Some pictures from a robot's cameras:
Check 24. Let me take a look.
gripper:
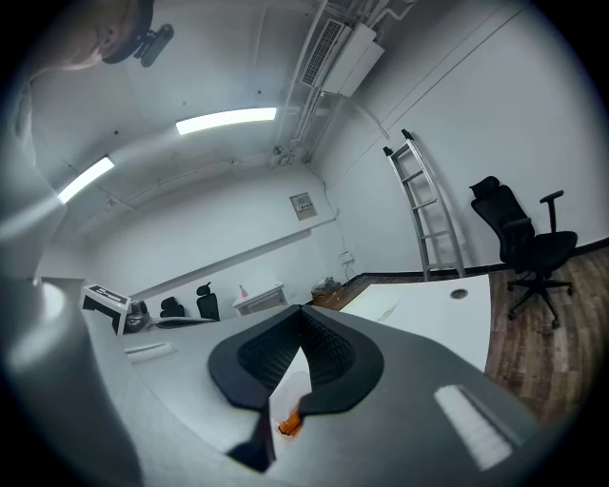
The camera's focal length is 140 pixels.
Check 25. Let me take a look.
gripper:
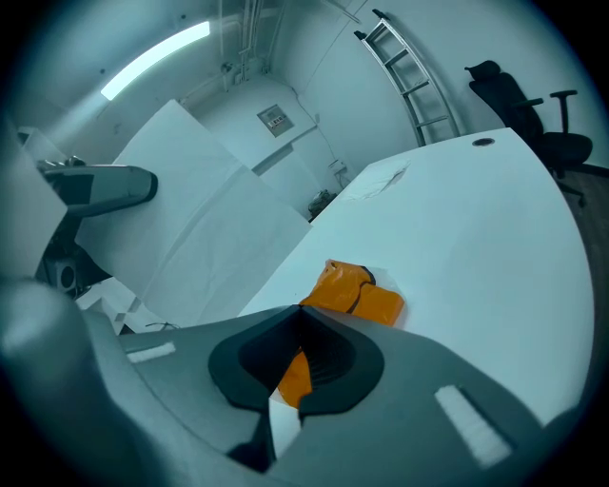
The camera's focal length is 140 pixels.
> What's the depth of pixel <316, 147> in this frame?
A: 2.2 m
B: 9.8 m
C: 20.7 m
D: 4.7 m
A
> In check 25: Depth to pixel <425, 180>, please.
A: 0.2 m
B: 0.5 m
A
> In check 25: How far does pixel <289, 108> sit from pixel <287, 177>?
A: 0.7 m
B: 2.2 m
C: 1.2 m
C
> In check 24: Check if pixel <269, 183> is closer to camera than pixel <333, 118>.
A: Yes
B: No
B
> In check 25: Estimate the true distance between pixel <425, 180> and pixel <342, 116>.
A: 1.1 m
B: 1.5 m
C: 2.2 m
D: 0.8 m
C
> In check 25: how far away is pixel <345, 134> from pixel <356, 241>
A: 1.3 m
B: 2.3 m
B
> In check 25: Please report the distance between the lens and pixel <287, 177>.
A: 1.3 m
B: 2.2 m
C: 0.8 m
B
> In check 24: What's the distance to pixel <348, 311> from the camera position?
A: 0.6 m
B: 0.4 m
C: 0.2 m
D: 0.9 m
A
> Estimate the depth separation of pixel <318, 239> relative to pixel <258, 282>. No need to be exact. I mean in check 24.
0.5 m.
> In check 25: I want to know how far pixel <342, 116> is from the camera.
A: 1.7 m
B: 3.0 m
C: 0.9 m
A
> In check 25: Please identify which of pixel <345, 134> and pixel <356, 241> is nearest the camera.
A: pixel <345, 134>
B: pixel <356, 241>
B
